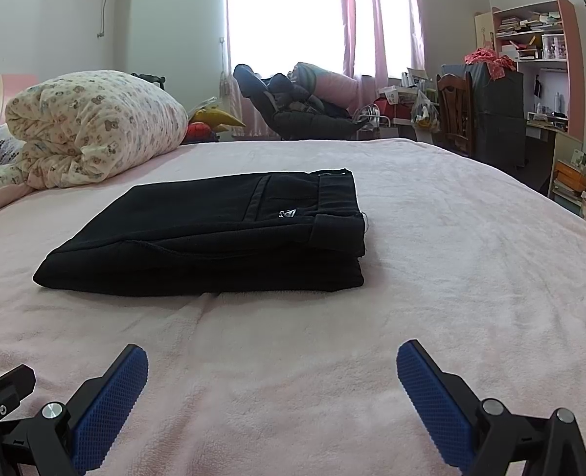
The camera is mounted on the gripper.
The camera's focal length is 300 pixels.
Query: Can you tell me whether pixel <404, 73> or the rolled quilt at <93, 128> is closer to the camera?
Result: Of pixel <404, 73> and the rolled quilt at <93, 128>, nearest the camera position is the rolled quilt at <93, 128>.
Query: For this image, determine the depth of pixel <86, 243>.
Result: The z-distance from the camera to pixel <86, 243> is 23.8 centimeters.
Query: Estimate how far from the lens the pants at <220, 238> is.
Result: From where the picture was taken, the pants at <220, 238> is about 22.1 centimeters away.
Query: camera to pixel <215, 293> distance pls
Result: Pixel <215, 293> has a depth from the camera of 23.2 centimeters.
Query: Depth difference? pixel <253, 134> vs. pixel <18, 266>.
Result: From the viewpoint, pixel <253, 134> is farther than pixel <18, 266> by approximately 209.7 centimeters.
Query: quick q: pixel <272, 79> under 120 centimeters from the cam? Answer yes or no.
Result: No.
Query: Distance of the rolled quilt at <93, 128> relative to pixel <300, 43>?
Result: Taking depth into account, pixel <300, 43> and the rolled quilt at <93, 128> are 207.7 centimeters apart.
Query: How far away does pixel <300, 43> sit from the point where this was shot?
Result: Measured from the camera, pixel <300, 43> is 214.4 centimeters away.
